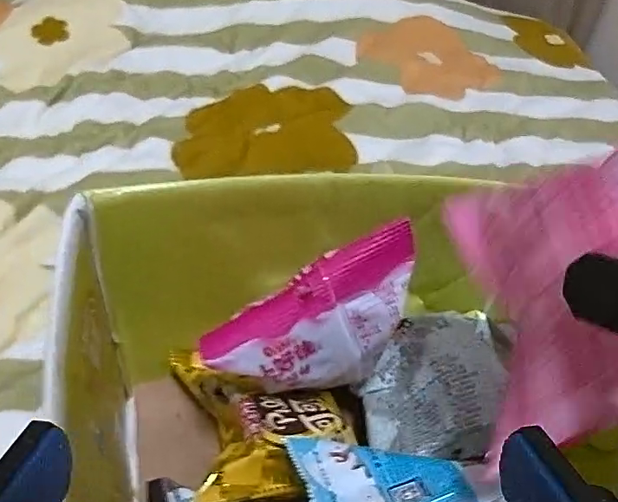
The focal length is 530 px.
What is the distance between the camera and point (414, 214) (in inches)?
10.85

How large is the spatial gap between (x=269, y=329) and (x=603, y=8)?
1.47 meters

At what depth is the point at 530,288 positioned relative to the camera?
165 mm

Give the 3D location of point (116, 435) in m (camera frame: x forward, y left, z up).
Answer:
(0.233, 0.092, -0.088)

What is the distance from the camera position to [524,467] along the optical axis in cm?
9.5

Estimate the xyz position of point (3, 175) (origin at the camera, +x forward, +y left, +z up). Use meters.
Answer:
(0.614, 0.396, 0.104)

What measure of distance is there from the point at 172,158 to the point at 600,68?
1.21 m

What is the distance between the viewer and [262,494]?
199 millimetres

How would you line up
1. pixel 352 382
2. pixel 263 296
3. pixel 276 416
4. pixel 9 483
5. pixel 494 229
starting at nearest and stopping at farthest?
1. pixel 9 483
2. pixel 494 229
3. pixel 276 416
4. pixel 352 382
5. pixel 263 296

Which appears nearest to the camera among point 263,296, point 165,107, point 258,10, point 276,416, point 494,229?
point 494,229

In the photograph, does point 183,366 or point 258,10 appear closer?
point 183,366

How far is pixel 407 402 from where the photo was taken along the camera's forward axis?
245 millimetres

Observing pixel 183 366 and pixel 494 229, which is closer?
pixel 494 229

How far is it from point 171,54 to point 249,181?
0.70 metres

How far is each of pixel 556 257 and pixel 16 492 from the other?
0.16 m

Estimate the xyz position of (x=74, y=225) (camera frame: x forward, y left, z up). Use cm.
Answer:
(20.2, 9.4, 1.1)

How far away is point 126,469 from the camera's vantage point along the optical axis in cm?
24.4

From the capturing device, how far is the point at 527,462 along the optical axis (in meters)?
0.10

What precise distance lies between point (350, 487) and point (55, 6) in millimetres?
945

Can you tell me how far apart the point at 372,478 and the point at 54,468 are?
0.12 meters

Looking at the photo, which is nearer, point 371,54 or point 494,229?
point 494,229

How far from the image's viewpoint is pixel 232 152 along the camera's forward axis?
27.40 inches

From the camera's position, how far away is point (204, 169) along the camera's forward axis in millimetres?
664
